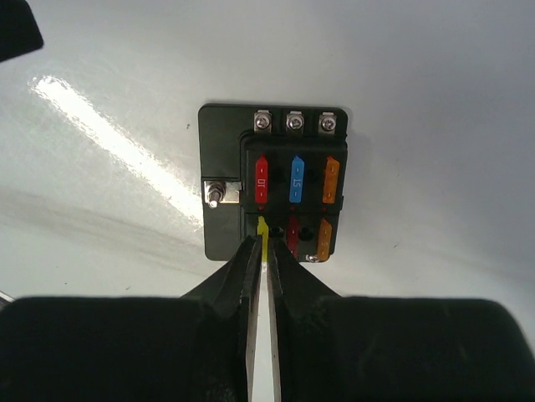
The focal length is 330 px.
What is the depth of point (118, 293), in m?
0.203
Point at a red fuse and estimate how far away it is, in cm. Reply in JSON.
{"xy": [261, 179], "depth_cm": 14.4}
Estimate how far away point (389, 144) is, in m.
0.165
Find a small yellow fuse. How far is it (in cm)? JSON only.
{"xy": [262, 229], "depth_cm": 15.4}
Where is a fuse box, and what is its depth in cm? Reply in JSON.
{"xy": [273, 161], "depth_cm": 14.5}
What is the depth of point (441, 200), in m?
0.180
